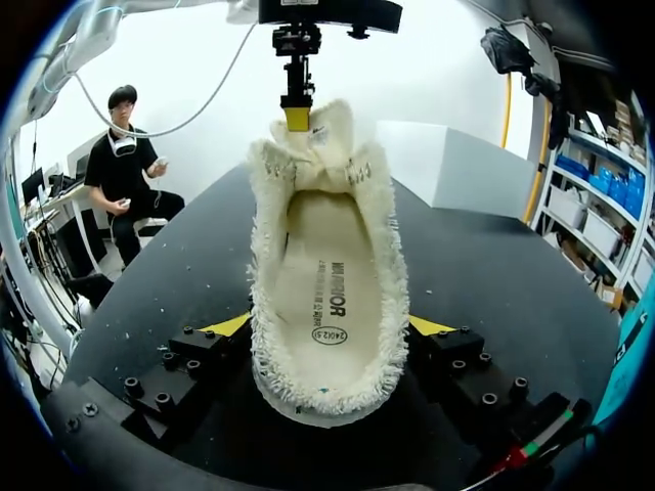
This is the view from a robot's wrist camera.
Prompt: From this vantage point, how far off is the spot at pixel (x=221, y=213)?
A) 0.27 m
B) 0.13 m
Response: A

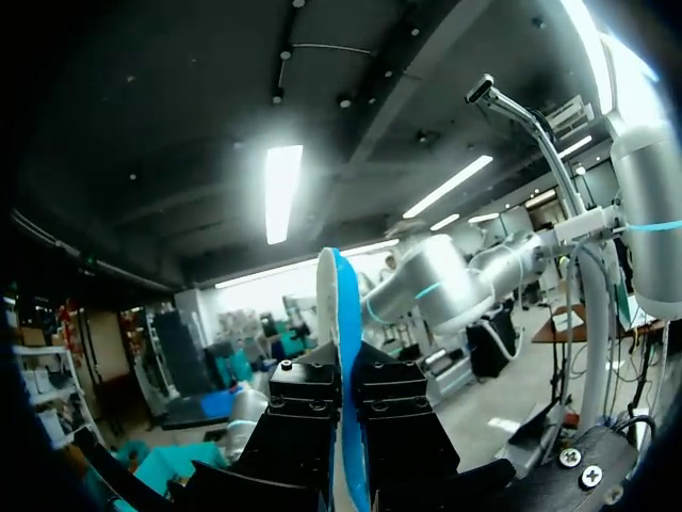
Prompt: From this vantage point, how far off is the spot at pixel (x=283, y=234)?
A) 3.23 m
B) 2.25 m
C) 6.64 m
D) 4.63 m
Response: A

